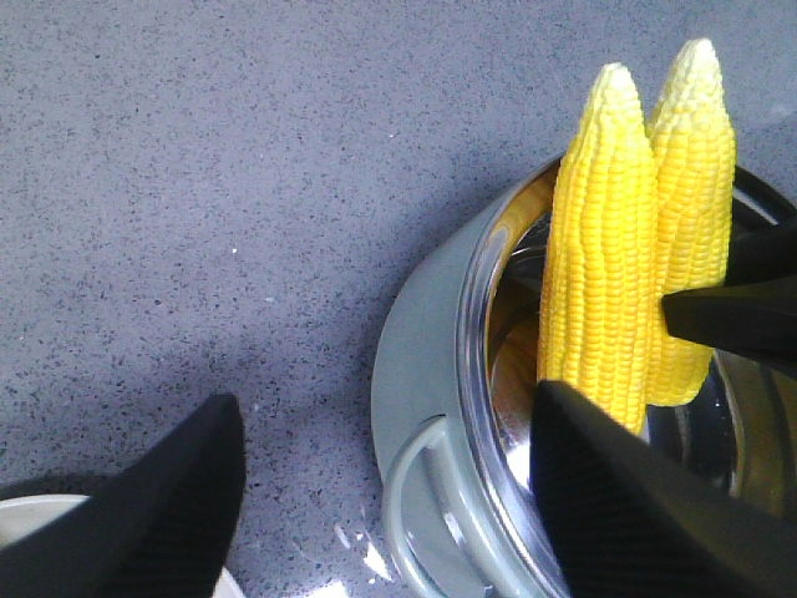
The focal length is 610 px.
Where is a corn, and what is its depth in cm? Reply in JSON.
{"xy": [595, 304], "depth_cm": 26.6}
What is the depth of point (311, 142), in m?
0.409
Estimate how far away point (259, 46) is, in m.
0.424
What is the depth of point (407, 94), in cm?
44.8
